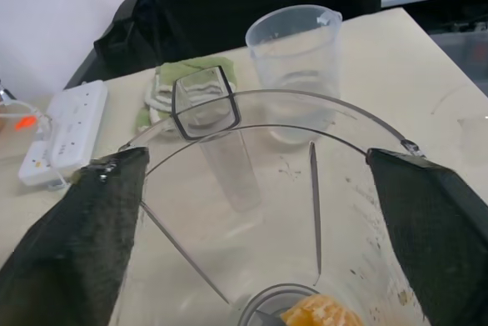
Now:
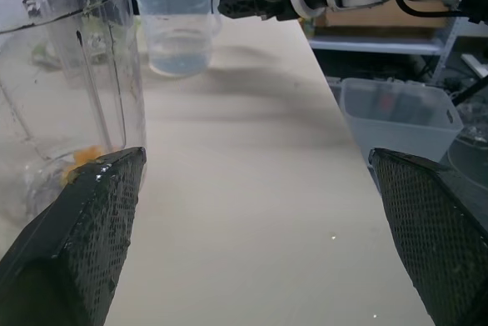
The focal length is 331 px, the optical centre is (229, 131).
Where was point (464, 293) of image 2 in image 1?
on the gripper
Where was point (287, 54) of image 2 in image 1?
[421, 71]
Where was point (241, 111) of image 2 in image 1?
hidden
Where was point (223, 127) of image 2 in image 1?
hidden
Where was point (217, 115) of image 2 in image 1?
hidden
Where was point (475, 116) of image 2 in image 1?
out of view
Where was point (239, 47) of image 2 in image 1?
[357, 72]
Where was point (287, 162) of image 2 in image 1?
out of view
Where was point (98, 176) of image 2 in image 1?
on the gripper
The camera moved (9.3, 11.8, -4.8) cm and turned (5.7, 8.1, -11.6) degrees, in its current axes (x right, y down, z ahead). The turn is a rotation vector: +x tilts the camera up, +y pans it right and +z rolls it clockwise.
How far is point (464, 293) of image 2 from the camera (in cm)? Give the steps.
Same point in image 1: it moves with the camera, so can't triangulate
Depth by eye ~ 6.1 cm
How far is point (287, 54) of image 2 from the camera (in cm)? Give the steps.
Same point in image 1: (421, 71)
Lens distortion: small
Without the rotation = (421, 71) rotated by (-5.7, -8.1, 11.6) degrees = (366, 139)
Shift in y = 139 - 54 = 85 px
Pixels from centre = 139 - 131 = 8 px
Depth = (focal length * move down - pixels from centre * move ahead) / shift = (331 * 11.8 - 8 * (-4.8)) / 85 = (3905.8 - (-38.4)) / 85 = 3944.2 / 85 = 46.4 cm
